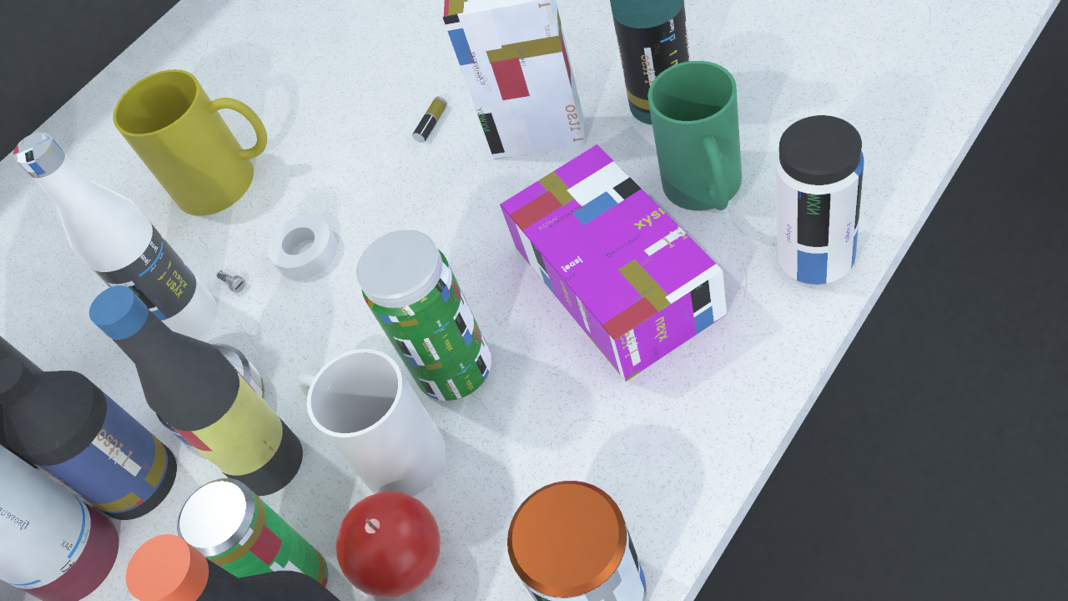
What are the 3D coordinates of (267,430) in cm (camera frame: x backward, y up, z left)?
(-74.9, -9.8, 20.1)

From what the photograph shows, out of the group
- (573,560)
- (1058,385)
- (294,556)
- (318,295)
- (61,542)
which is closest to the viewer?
(573,560)

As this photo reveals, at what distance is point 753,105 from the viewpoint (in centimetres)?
91.4

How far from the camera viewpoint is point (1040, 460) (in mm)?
1479

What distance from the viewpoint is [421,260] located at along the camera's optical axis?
69.5 cm

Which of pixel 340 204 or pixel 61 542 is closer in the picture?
pixel 61 542

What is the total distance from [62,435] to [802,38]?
2.382 ft

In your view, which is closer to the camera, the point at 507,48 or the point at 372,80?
the point at 507,48

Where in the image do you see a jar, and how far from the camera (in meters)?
(818, 198), 0.700 meters

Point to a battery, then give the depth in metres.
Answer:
(430,119), 0.976 metres

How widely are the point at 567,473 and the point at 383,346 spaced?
0.675 feet

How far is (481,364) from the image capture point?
2.587ft

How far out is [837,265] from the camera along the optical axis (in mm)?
768

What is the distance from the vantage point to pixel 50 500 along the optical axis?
721 mm

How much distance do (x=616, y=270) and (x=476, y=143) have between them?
0.863 feet

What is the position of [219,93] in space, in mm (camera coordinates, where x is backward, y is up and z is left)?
(-1089, 227, 345)

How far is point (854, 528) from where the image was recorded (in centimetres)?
148.1

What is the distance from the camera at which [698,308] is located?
0.764 meters

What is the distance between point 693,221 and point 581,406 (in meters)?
0.197
